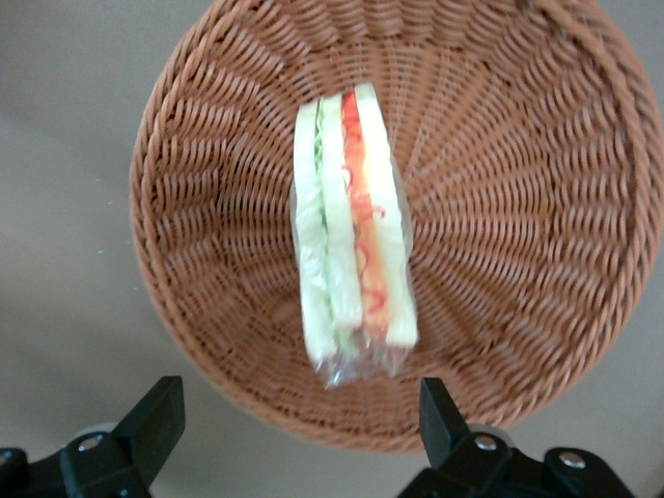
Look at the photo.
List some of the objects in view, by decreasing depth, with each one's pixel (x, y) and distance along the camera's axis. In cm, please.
1. brown wicker basket: [526, 136]; 24.7 cm
2. wrapped sandwich: [352, 237]; 18.1 cm

